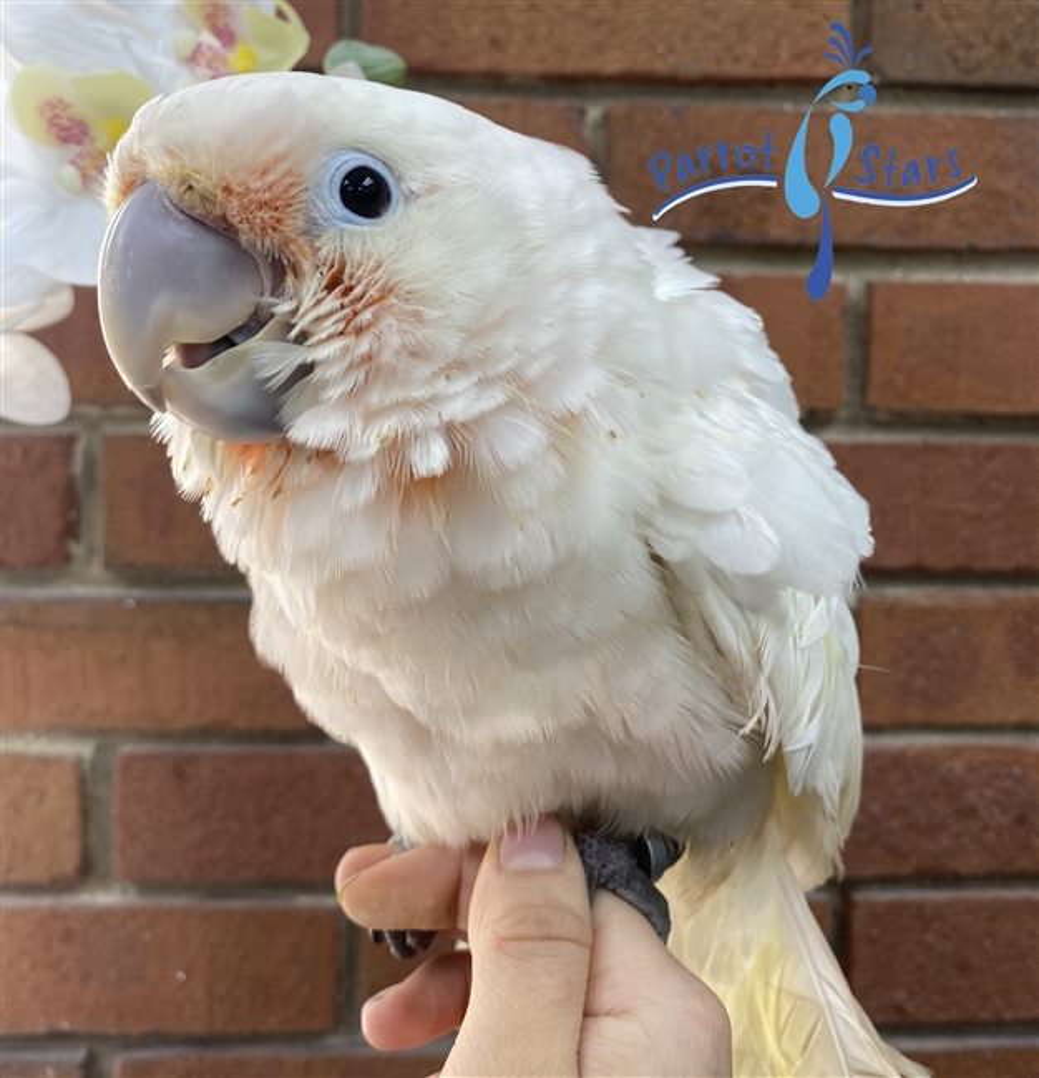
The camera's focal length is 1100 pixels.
Estimate how far from the lens the white cockatoo near 515,506 is. I need it in centimeters. Just the number.
=> 19.9
How broad is the white cockatoo near 515,506 (centimeters)? Just the number.
=> 11.2
